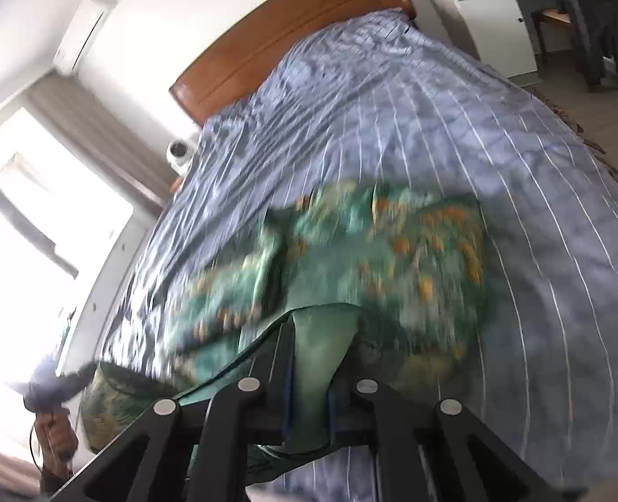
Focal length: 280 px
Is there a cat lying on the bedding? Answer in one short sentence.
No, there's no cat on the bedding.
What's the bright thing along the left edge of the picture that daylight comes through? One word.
Window
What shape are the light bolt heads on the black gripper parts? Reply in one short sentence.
The bolt heads are round.
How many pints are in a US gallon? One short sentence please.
There are 8 pints in a US gallon.
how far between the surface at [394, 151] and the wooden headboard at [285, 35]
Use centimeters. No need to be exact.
150
